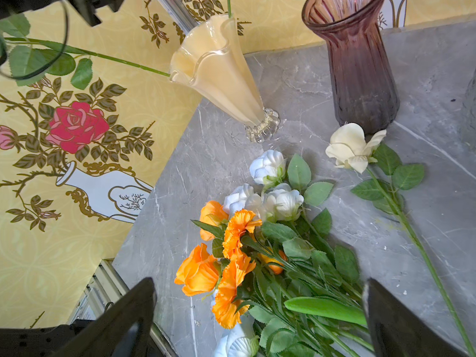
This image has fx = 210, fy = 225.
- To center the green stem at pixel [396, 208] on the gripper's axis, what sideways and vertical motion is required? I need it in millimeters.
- Right 199 mm; down 99 mm
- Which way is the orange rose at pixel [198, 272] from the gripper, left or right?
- Left
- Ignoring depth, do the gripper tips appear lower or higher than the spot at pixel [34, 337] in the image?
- Higher
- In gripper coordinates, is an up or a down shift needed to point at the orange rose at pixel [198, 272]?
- Down
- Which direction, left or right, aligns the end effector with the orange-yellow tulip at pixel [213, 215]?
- Left
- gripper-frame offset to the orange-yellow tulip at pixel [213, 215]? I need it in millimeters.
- Left 78 mm; down 160 mm; forward 249 mm
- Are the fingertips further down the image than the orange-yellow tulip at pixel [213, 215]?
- Yes
